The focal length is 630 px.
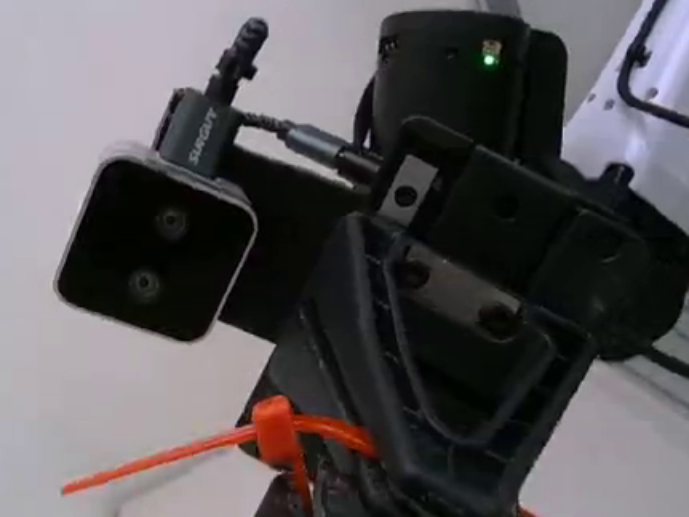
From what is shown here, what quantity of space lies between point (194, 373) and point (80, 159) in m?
0.338

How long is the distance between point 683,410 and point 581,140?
0.465 m

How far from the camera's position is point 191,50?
0.790m

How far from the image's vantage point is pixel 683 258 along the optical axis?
255mm

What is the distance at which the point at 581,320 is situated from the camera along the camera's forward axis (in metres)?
0.155

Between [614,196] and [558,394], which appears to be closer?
[558,394]

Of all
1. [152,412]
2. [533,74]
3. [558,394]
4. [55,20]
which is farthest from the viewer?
[152,412]

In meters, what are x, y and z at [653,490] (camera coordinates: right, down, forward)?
(0.280, 0.211, 0.574)

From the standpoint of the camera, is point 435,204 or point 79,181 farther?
point 79,181

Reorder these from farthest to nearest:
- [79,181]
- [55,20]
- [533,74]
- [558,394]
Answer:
[79,181] > [55,20] > [533,74] > [558,394]

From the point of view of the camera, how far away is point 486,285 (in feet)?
0.488

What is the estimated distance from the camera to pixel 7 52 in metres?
0.736

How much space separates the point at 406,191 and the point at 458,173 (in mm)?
14

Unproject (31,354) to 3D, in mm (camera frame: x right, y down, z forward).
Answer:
(-434, 133, 834)

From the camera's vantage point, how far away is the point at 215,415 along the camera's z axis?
92.2cm

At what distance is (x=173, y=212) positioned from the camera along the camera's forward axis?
0.161 m

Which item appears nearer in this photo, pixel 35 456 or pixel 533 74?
pixel 533 74

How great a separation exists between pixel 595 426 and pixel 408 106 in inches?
21.86

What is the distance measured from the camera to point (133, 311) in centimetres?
16.5

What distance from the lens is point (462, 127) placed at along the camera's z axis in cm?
22.9

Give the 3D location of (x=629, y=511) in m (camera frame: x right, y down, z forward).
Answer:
(0.254, 0.226, 0.564)

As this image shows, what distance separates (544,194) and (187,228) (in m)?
0.093

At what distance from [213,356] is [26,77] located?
1.454 ft
